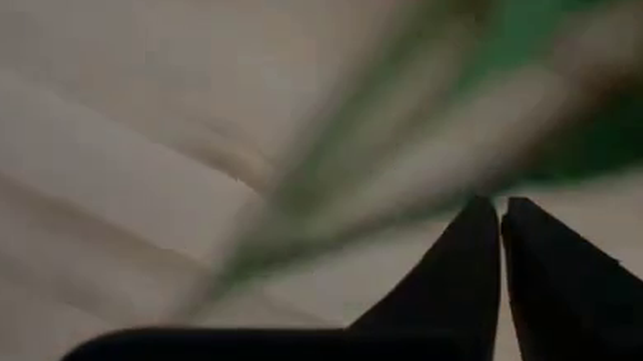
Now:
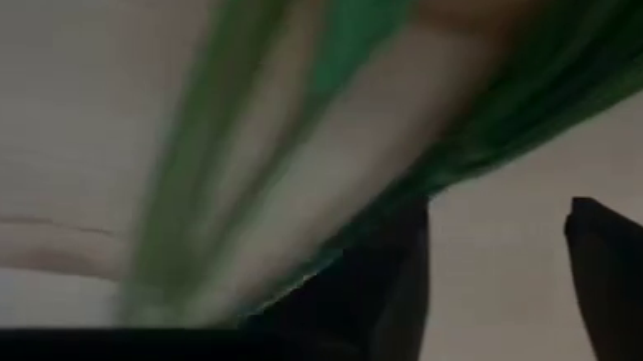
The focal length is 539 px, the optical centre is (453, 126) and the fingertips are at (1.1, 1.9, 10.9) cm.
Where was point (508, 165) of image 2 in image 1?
[571, 186]
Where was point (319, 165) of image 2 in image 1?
[430, 148]
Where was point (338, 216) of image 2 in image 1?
[433, 189]
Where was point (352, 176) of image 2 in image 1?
[452, 163]
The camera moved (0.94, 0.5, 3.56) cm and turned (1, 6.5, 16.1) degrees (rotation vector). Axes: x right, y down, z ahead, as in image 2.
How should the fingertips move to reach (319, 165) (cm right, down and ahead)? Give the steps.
In image 1: (430, 148)
Lens distortion: small
With the camera's turn undone = (430, 148) rotated by (-1, -6.5, -16.1) degrees = (377, 172)
Disparity in x = 377 - 319 = 58 px
Pixels from centre = 377 - 453 = -76 px
Depth = (focal length * move right - pixels from centre * move ahead) / disparity = (539 * 0.94 - (-76) * 3.56) / 58 = (506.66 - (-270.56)) / 58 = 777.22 / 58 = 13.4 cm
Right of the camera = (x - centre x) * depth / focal length = (319 - 453) * 13.4 / 539 = -3.3 cm
Down from the camera = (y - centre y) * depth / focal length = (165 - 126) * 13.4 / 539 = 1.0 cm
Offset = (right, down, depth) - fingertips = (-3.3, 1.0, 13.4) - (1.1, 1.9, 10.9) = (-4.4, -0.9, 2.5) cm
Between the fingers? no
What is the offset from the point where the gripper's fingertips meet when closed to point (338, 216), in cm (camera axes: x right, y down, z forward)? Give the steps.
In image 1: (433, 189)
Lens distortion: small
With the camera's turn undone = (433, 189) rotated by (-1, -6.5, -16.1) degrees = (392, 211)
Disparity in x = 392 - 338 = 54 px
Pixels from centre = 392 - 453 = -61 px
Depth = (focal length * move right - pixels from centre * move ahead) / disparity = (539 * 0.94 - (-61) * 3.56) / 54 = (506.66 - (-217.16)) / 54 = 723.82 / 54 = 13.4 cm
Right of the camera = (x - centre x) * depth / focal length = (338 - 453) * 13.4 / 539 = -2.9 cm
Down from the camera = (y - centre y) * depth / focal length = (216 - 126) * 13.4 / 539 = 2.2 cm
Offset = (right, down, depth) - fingertips = (-2.9, 2.2, 13.4) - (1.1, 1.9, 10.9) = (-4.0, 0.3, 2.5) cm
Between the fingers? no
